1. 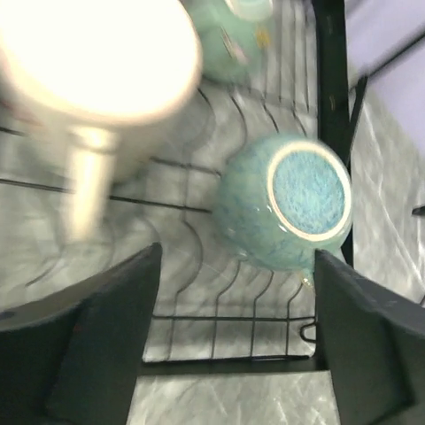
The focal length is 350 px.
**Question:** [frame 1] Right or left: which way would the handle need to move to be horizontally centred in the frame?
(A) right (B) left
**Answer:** (A)

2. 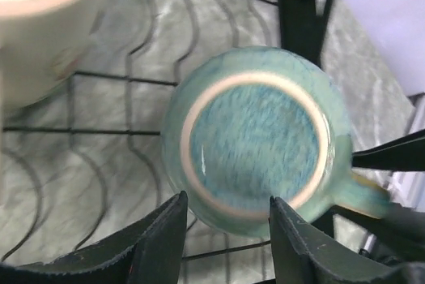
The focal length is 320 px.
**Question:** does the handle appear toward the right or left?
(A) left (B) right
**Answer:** (B)

